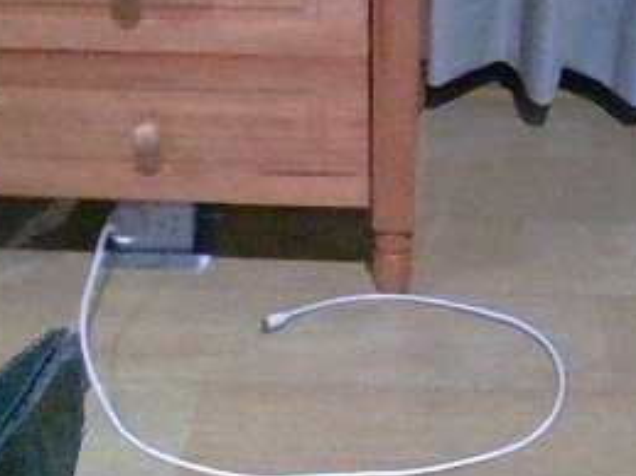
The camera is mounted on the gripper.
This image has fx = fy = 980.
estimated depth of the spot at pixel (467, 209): 1.086 metres
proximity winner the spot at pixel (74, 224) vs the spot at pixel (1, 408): the spot at pixel (1, 408)
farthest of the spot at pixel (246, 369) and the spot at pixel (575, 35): the spot at pixel (575, 35)
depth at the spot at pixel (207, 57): 0.806 metres
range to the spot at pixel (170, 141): 0.860 metres
